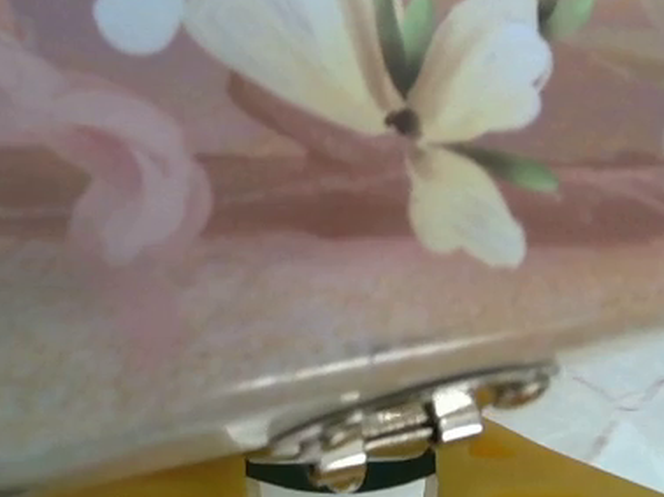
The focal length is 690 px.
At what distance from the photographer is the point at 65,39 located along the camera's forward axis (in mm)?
47

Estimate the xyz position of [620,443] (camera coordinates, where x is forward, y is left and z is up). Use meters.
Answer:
(0.162, -0.067, -0.045)

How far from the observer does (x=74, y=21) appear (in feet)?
0.155

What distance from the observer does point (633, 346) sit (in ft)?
0.543

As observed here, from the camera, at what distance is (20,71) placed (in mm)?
46

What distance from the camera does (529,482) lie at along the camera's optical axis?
73 mm

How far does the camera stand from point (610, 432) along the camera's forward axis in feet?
0.529

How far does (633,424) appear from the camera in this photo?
0.164 meters

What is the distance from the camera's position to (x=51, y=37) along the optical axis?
0.047 m

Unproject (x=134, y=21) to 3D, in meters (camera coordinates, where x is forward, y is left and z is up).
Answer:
(0.048, 0.014, 0.016)

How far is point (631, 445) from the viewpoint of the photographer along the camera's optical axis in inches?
6.42
